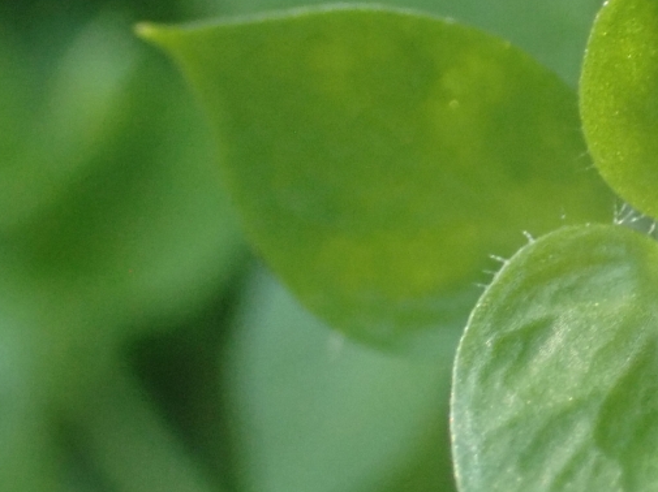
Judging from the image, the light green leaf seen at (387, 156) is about 1.2cm long.
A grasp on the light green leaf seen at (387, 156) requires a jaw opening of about 0.8cm.
